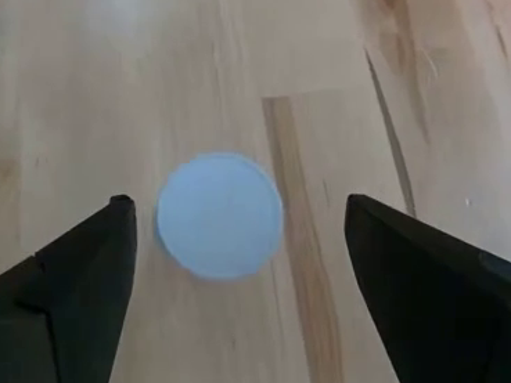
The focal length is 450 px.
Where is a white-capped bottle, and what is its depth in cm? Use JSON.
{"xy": [218, 215], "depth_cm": 9.1}
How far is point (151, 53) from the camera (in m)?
0.170
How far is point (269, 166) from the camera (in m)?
0.157
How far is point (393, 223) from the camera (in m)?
0.088
